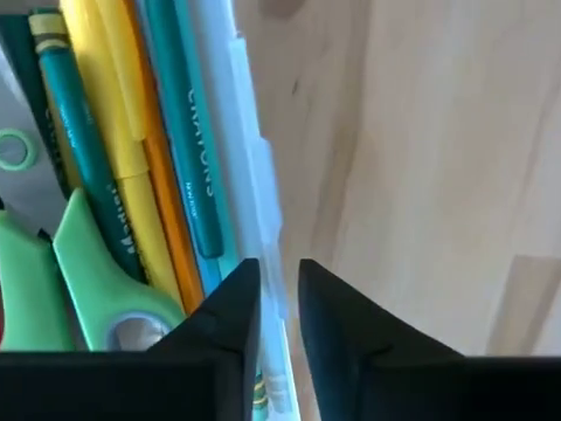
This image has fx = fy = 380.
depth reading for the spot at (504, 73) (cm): 15.0
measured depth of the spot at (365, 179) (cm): 14.4
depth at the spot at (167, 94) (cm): 9.7
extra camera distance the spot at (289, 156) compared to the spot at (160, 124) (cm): 3.2
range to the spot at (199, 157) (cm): 10.2
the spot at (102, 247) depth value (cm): 9.5
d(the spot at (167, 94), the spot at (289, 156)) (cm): 5.0
